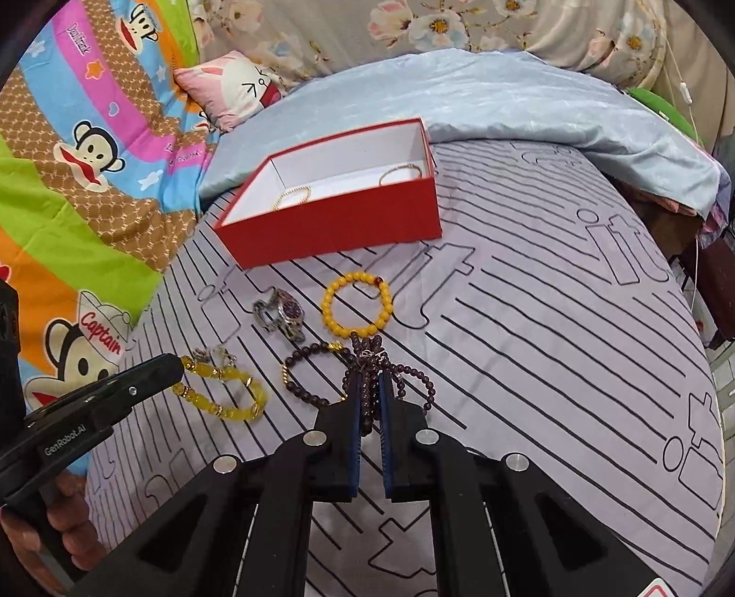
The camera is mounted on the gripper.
| point column 570, row 416 vs the light blue quilt seen at column 510, row 103 nearer | Point column 570, row 416 |
| point column 447, row 136 observed depth | 37.7 centimetres |
| point column 161, row 275 z distance from camera | 44.6 centimetres |
| point column 416, row 146 depth (from camera) | 35.5 centimetres |
| farther from camera (point column 163, row 207 vs point column 159, row 379) | Point column 163, row 207 |
| distance from camera to point column 337, row 430 | 8.2 centimetres |
| Distance (the light blue quilt seen at column 510, row 103, point column 337, row 430) | 57.3 centimetres |
